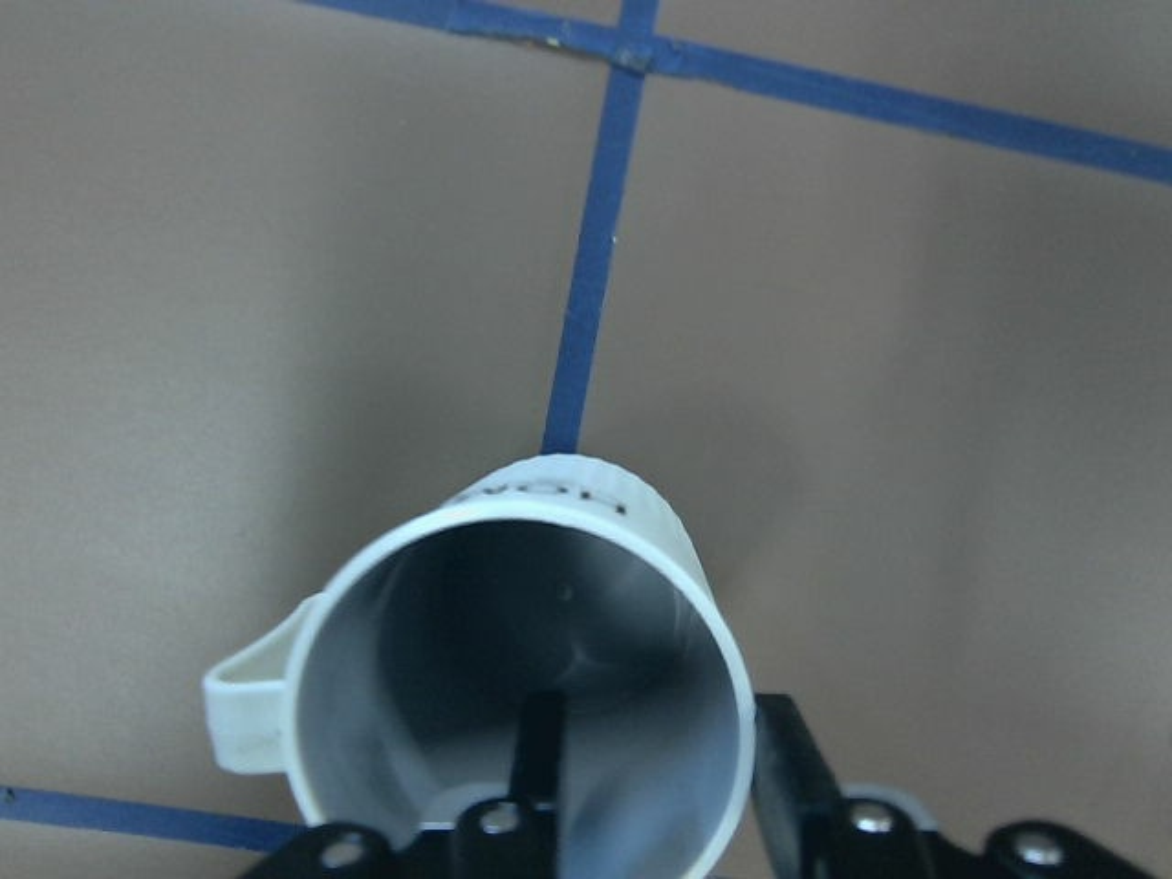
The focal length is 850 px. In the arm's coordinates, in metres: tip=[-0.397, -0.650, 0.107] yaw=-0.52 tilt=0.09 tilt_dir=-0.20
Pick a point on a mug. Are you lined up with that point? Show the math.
Mug: pixel (376, 682)
Going straight down, the gripper lands at: (606, 615)
Gap right in the image ≈ -0.056 m
Gap up in the image ≈ 0.004 m
Image right, in the arm's axes = (cos(yaw), sin(yaw)) = (cos(-0.52), sin(-0.52)) = (0.868, -0.497)
Image up, in the arm's axes = (-sin(yaw), cos(yaw)) = (0.497, 0.868)
Move = gap right × image right + gap up × image up = -0.056 × (0.868, -0.497) + 0.004 × (0.497, 0.868) = (-0.047, 0.031) m
Goal = tip + move = (-0.397, -0.650) + (-0.047, 0.031) = (-0.444, -0.619) m
Distance to move = √((-0.047)² + 0.031²) = 0.056 m
Lined up (within 0.02 m)? 0.056 ≥ 0.02, so no
